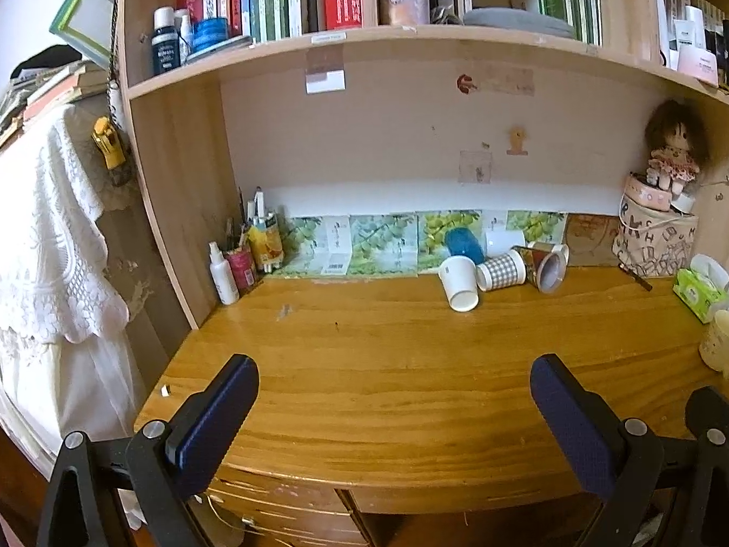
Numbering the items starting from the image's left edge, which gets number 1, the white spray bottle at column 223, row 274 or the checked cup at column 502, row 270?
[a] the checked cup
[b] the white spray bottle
b
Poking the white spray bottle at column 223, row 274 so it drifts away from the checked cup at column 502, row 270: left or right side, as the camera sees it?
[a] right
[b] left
a
